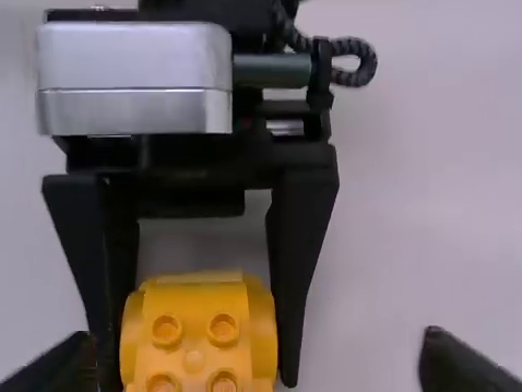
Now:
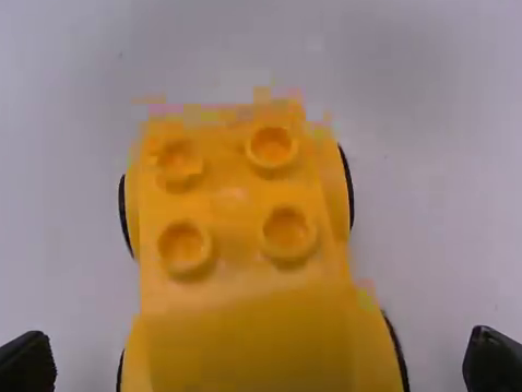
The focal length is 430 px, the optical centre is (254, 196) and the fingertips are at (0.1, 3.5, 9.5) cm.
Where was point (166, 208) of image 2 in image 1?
[154, 361]
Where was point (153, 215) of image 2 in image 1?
[145, 364]
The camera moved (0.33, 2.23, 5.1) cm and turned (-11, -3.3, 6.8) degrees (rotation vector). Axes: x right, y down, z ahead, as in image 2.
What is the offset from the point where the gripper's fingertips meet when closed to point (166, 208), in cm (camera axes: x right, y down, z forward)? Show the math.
Same point in image 1: (154, 361)
Lens distortion: small
Without the rotation = (154, 361) rotated by (11, 3.3, -6.8) degrees = (199, 279)
Disparity in y = 279 - 208 = 71 px
Pixels from centre = 279 - 196 = 83 px
Depth = (focal length * move down - pixels from centre * move ahead) / disparity = (430 * 2.23 - 83 * 5.1) / 71 = (958.9 - 423.3) / 71 = 535.6 / 71 = 7.5 cm
Right of the camera = (x - centre x) * depth / focal length = (166 - 254) * 7.5 / 430 = -1.5 cm
Down from the camera = (y - centre y) * depth / focal length = (208 - 196) * 7.5 / 430 = 0.2 cm
From the fingertips = (right, down, depth) - fingertips = (-1.5, 0.2, 7.5) - (0.1, 3.5, 9.5) = (-1.6, -3.3, -2.0) cm
If I closed now, would that point be between the fingertips? no
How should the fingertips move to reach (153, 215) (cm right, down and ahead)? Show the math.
Same point in image 1: (145, 364)
Lens distortion: small
Without the rotation = (145, 364) rotated by (11, 3.3, -6.8) degrees = (191, 283)
Disparity in y = 283 - 215 = 68 px
Pixels from centre = 283 - 196 = 87 px
Depth = (focal length * move down - pixels from centre * move ahead) / disparity = (430 * 2.23 - 87 * 5.1) / 68 = (958.9 - 443.7) / 68 = 515.2 / 68 = 7.6 cm
Right of the camera = (x - centre x) * depth / focal length = (153 - 254) * 7.6 / 430 = -1.8 cm
Down from the camera = (y - centre y) * depth / focal length = (215 - 196) * 7.6 / 430 = 0.3 cm
From the fingertips = (right, down, depth) - fingertips = (-1.8, 0.3, 7.6) - (0.1, 3.5, 9.5) = (-1.9, -3.2, -1.9) cm
If I closed now, would that point be between the fingertips? no
